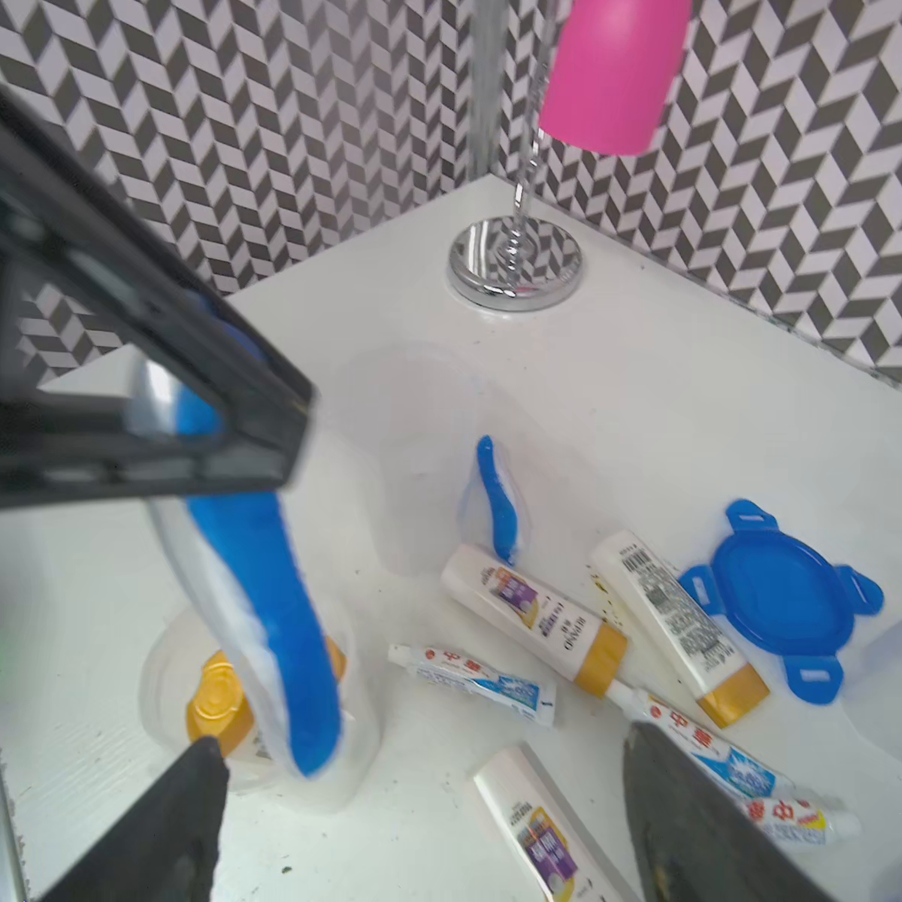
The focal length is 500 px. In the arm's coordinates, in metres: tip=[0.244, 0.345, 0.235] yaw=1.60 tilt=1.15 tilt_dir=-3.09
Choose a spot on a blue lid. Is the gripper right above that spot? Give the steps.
Blue lid: at (788, 599)
Going straight down, the gripper lands at: (415, 859)
Error right in the image ≈ 0.246 m
Error up in the image ≈ 0.131 m
Image right, in the arm's axes = (cos(yaw), sin(yaw)) = (cos(1.60), sin(1.60)) = (-0.029, 1.000)
Image up, in the arm's axes = (-sin(yaw), cos(yaw)) = (-1.000, -0.029)
Move = error right * image right + error up * image up = 0.246 * (-0.029, 1.000) + 0.131 * (-1.000, -0.029) = (-0.138, 0.242) m
Target = tip + move = (0.244, 0.345) + (-0.138, 0.242) = (0.106, 0.587) m
Distance to move = sqrt((-0.138)^2 + 0.242^2) = 0.279 m
Lined up (within 0.02 m)? 0.279 >= 0.02, so no
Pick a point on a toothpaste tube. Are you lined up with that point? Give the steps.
Toothpaste tube: at (437, 665)
Going straight down, the gripper lands at: (415, 859)
Error right in the image ≈ 0.017 m
Error up in the image ≈ 0.091 m
Image right, in the arm's axes = (cos(yaw), sin(yaw)) = (cos(1.60), sin(1.60)) = (-0.029, 1.000)
Image up, in the arm's axes = (-sin(yaw), cos(yaw)) = (-1.000, -0.029)
Move = error right * image right + error up * image up = 0.017 * (-0.029, 1.000) + 0.091 * (-1.000, -0.029) = (-0.091, 0.014) m
Target = tip + move = (0.244, 0.345) + (-0.091, 0.014) = (0.153, 0.359) m
Distance to move = sqrt((-0.091)^2 + 0.014^2) = 0.092 m
Lined up (within 0.02 m)? 0.092 >= 0.02, so no
